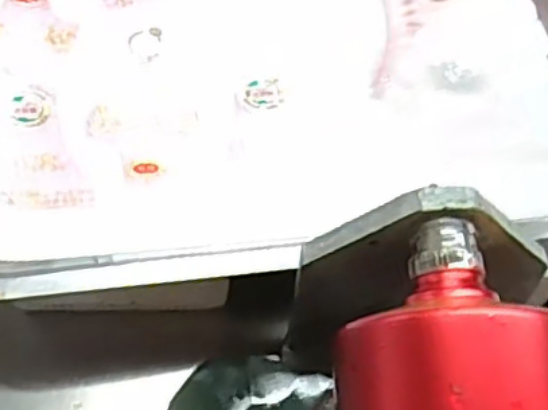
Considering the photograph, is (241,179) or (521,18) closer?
(241,179)

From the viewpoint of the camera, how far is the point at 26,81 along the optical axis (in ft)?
1.288

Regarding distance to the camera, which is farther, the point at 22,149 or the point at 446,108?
the point at 446,108

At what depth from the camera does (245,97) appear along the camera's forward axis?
40.5 centimetres

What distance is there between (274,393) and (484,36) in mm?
233

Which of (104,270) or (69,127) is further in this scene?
(69,127)

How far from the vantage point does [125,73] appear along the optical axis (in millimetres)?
409

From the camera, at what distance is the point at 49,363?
0.374 m

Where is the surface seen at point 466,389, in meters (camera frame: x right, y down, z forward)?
(0.059, 0.057, 0.237)

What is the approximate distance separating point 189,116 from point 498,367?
0.713ft

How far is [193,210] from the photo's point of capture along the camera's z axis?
0.366m

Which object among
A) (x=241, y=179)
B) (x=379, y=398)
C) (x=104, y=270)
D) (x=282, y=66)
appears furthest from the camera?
(x=282, y=66)

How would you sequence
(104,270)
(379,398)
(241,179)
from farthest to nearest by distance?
1. (241,179)
2. (104,270)
3. (379,398)

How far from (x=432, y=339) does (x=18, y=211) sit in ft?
0.654

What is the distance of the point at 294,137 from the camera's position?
15.33 inches

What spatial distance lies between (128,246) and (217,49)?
13.1cm

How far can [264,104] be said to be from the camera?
15.86 inches

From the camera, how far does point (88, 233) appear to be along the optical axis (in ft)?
1.154

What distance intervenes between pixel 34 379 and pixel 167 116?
0.146 m

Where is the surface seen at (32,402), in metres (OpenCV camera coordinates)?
(-0.112, 0.092, 0.353)

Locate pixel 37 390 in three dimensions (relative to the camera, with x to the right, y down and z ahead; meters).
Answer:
(-0.111, 0.087, 0.357)

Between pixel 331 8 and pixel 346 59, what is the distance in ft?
0.123

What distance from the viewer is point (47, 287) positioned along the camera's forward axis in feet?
1.082
